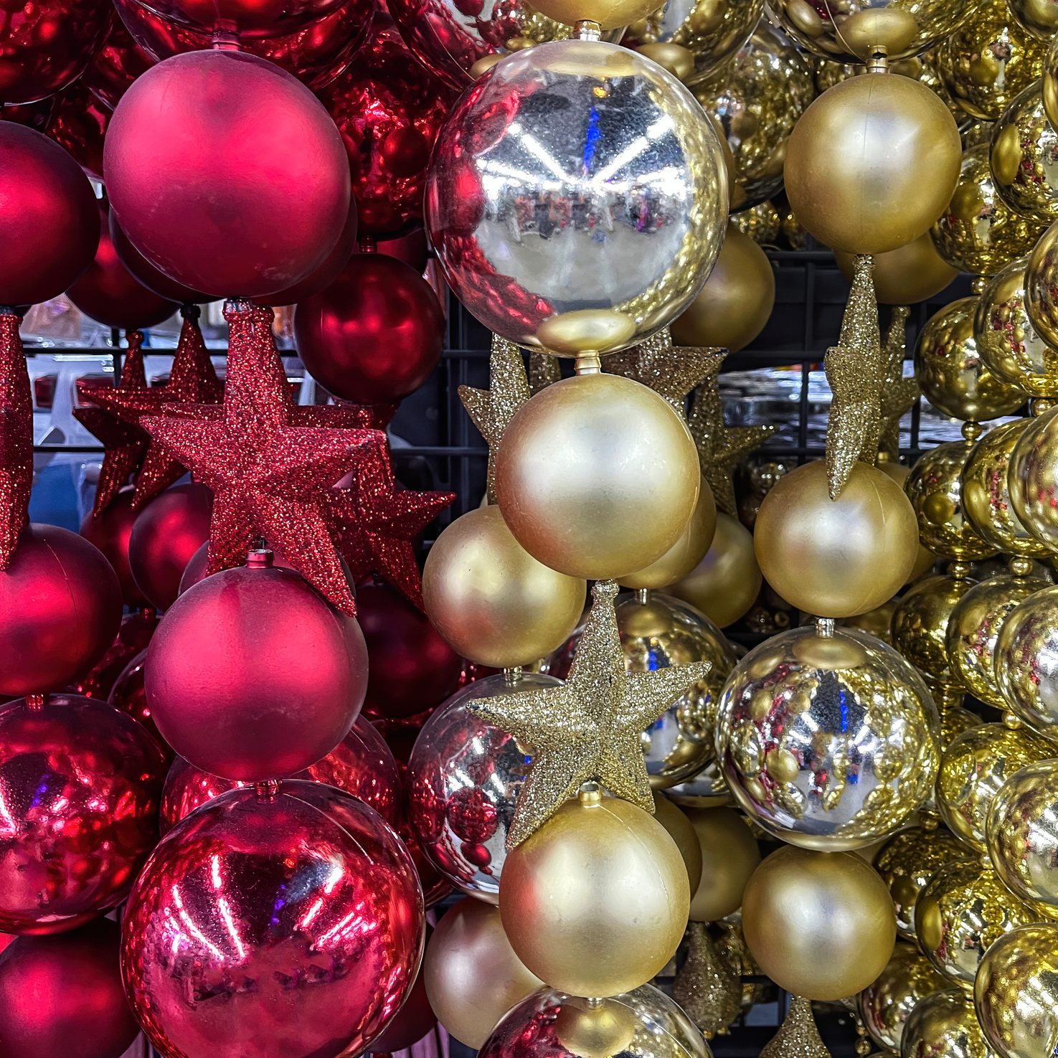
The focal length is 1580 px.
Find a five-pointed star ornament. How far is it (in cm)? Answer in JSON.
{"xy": [265, 460], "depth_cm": 65.2}
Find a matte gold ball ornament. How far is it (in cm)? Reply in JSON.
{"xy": [598, 475], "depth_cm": 57.3}
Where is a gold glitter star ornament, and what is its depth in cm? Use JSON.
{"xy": [587, 721], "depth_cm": 68.3}
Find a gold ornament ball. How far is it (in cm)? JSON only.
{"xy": [824, 737], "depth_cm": 76.4}
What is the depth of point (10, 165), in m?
0.65
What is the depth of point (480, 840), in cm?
75.1
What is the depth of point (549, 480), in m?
0.58
